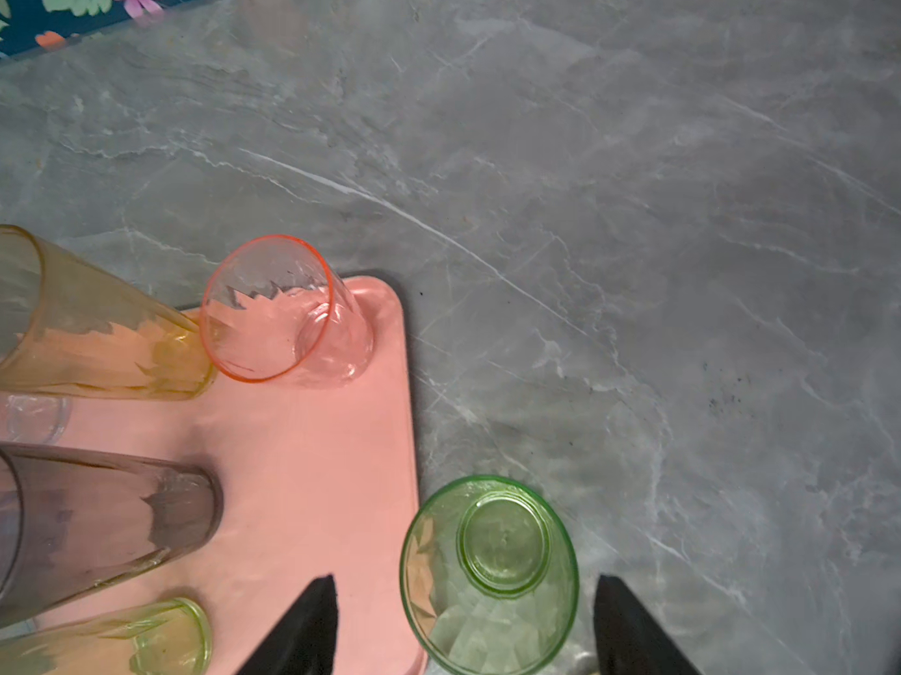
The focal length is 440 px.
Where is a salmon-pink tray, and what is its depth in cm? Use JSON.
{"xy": [309, 456], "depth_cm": 32.7}
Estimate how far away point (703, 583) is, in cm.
26.2
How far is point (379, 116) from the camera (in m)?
0.382
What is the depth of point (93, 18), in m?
0.475
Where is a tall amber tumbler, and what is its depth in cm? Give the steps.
Position in the image: (97, 326)
Endpoints: (59, 394), (68, 252)
Size in pixels = sqrt((68 - 59)^2 + (394 - 252)^2) = 142 px
Actual size: about 7.4 cm
Distance = focal length * actual size / size in pixels = 440 * 7.4 / 142 = 22.9 cm
